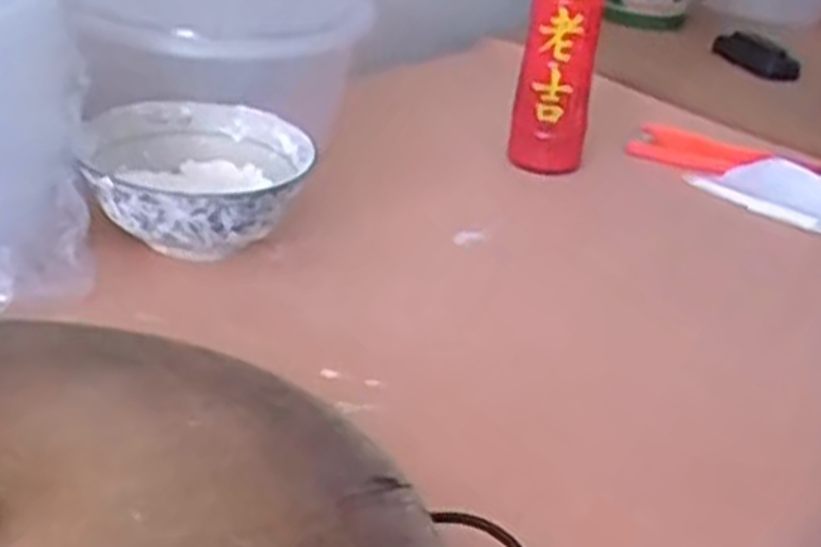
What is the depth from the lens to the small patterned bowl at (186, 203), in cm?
66.3
